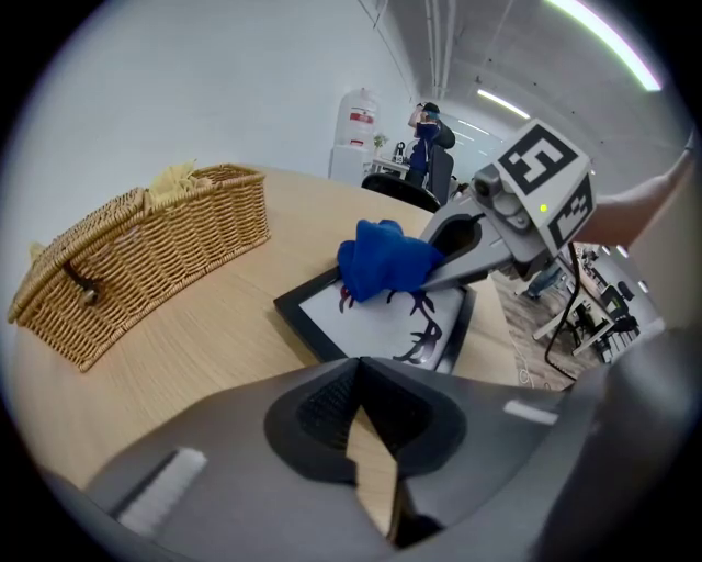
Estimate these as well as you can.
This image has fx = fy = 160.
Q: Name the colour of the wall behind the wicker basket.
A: White
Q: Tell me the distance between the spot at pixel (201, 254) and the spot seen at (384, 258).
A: About 188 mm
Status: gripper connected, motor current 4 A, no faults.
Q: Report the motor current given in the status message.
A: 4 A
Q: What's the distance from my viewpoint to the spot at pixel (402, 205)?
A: About 435 mm
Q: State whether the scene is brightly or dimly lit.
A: Brightly lit
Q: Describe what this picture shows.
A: A gripper holds a blue cloth against a framed picture on a wooden table beside a wicker basket, with another gripper in the foreground and an office-like room behind.
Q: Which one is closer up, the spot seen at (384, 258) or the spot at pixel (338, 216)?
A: The spot seen at (384, 258)
